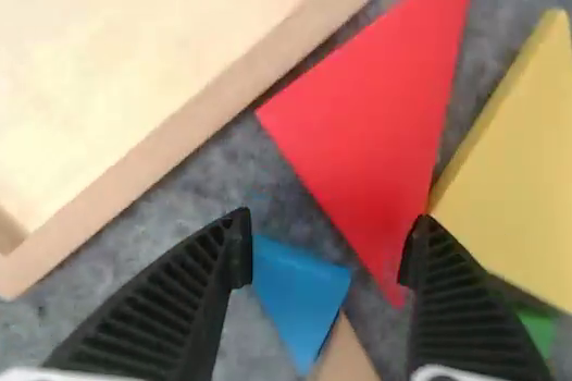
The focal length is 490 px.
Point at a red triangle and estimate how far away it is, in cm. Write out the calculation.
Pixel: (357, 126)
Opposite edges: (277, 94), (441, 129)
Span in the image = sqrt((441 - 277)**2 + (129 - 94)**2) = 168 px
Real span ~ 4.4 cm
Depth = focal length * real span / span in the image = 490 * 4.4 / 168 = 12.8 cm
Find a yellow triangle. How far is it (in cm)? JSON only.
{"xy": [511, 194], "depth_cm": 13.7}
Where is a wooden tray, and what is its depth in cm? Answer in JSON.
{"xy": [110, 22], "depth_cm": 12.1}
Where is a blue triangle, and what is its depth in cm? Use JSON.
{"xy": [301, 290], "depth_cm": 13.2}
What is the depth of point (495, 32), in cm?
13.4
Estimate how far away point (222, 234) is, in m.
0.114
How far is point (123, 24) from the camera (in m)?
0.121
